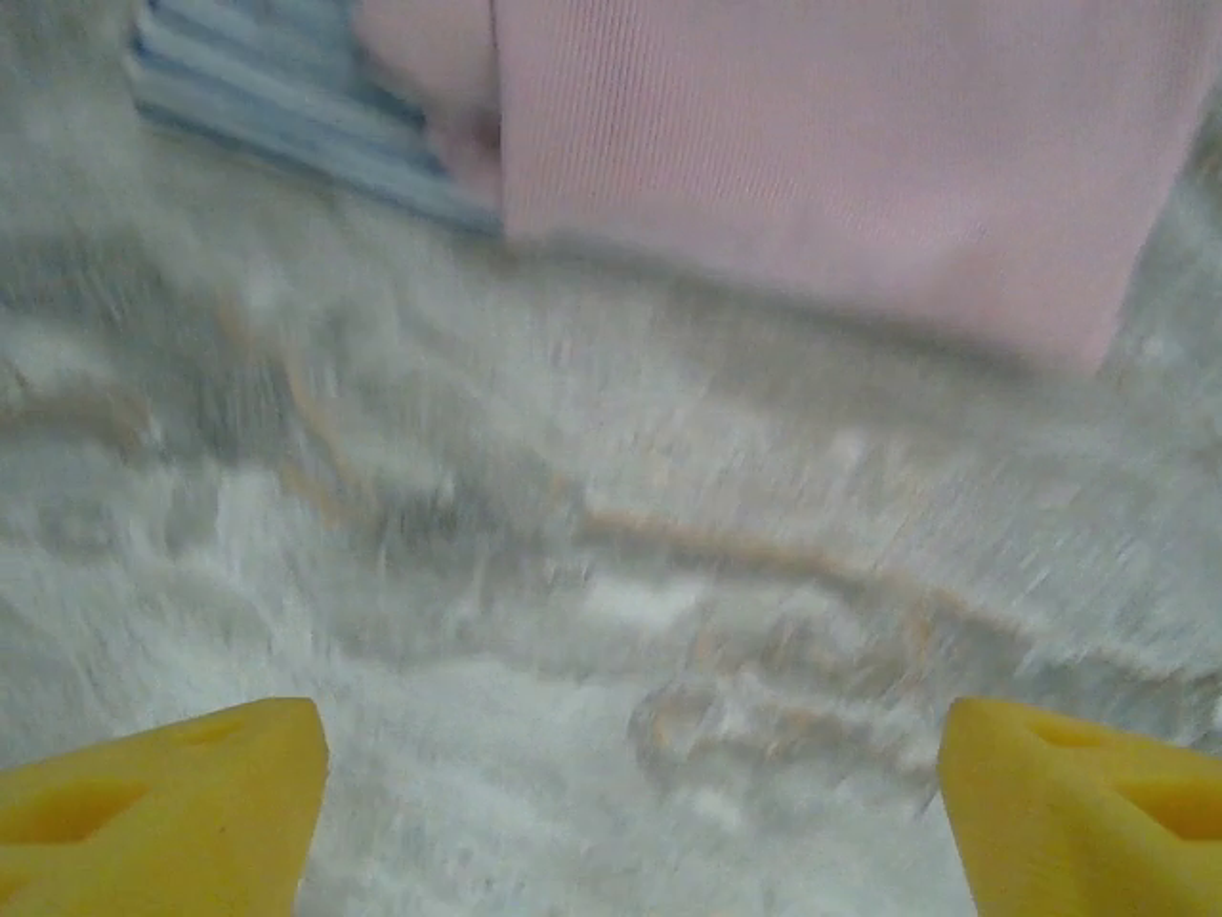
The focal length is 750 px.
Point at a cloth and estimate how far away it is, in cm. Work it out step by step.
Location: (957, 167)
Edges: (482, 185), (1171, 185)
Size in pixels = 1171 − 482 = 689 px
Physical size ≈ 19.5 cm
Distance = focal length × physical size / size in pixels = 750 × 19.5 / 689 = 21.2 cm
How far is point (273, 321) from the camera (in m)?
0.201
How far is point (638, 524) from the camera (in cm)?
22.0
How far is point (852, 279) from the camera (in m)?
0.212
